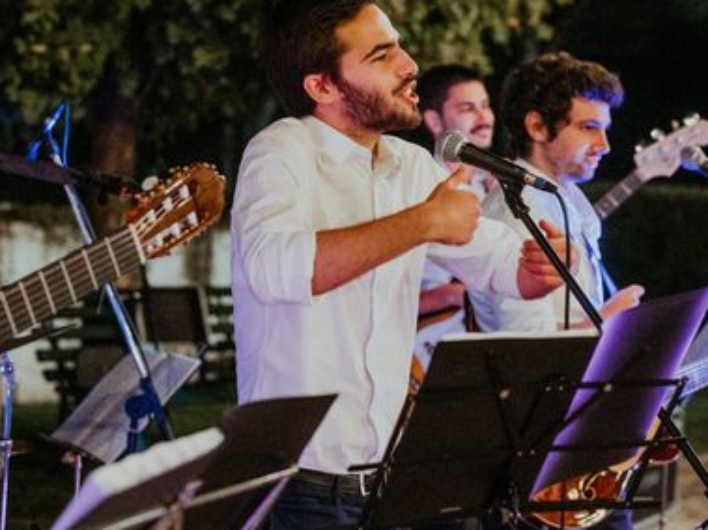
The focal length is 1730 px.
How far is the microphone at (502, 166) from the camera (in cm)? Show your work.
Opposite edges: (436, 142), (556, 189)
Physical size across the line of sight ~ 34.6 cm
Size in the image = sqrt((556 - 436)**2 + (189 - 142)**2) = 129 px
Depth = focal length * physical size / size in the image = 1730 * 34.6 / 129 = 464.0 cm
